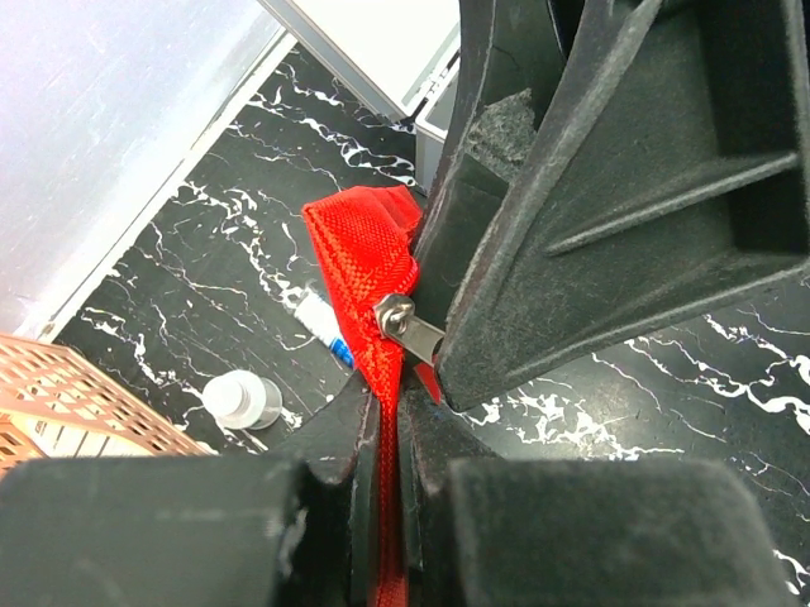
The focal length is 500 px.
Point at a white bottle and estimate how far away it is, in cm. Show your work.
Pixel: (243, 398)
Endpoints: (240, 427), (243, 370)
Size in pixels = √((243 - 240)² + (427 - 370)²) = 57 px
Actual size ≈ 4.4 cm
Depth = focal length · actual size / size in pixels = 500 · 4.4 / 57 = 38.6 cm
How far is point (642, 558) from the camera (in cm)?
2.9
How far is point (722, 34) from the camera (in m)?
0.09
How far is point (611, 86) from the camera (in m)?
0.09
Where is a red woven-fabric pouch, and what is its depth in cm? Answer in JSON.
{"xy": [361, 226], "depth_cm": 11.5}
